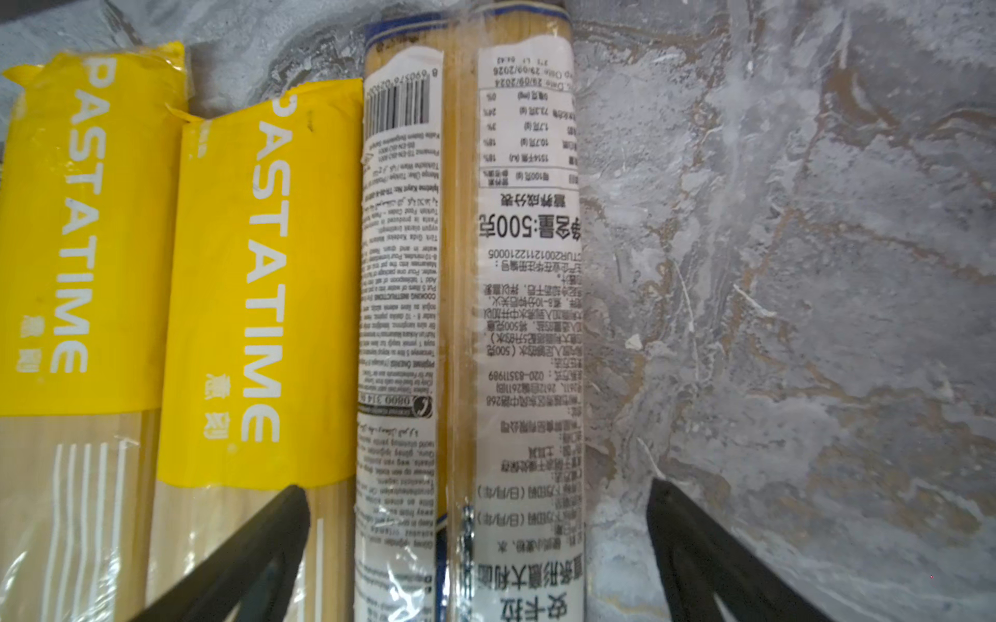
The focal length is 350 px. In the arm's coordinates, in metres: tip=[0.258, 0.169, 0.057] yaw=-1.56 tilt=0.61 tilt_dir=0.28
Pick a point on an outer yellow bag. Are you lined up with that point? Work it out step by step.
Outer yellow bag: at (88, 188)
Going straight down, the gripper lands at: (480, 478)
Error right in the image ≈ -0.166 m
Error up in the image ≈ 0.102 m
Image right, in the arm's axes = (cos(yaw), sin(yaw)) = (cos(-1.56), sin(-1.56)) = (0.011, -1.000)
Image up, in the arm's axes = (-sin(yaw), cos(yaw)) = (1.000, 0.011)
Move = error right * image right + error up * image up = -0.166 * (0.011, -1.000) + 0.102 * (1.000, 0.011) = (0.100, 0.167) m
New position = tip + move = (0.258, 0.169) + (0.100, 0.167) = (0.358, 0.336) m
Length of the move = sqrt(0.100^2 + 0.167^2) = 0.195 m
Lined up (within 0.02 m)? 0.195 >= 0.02, so no
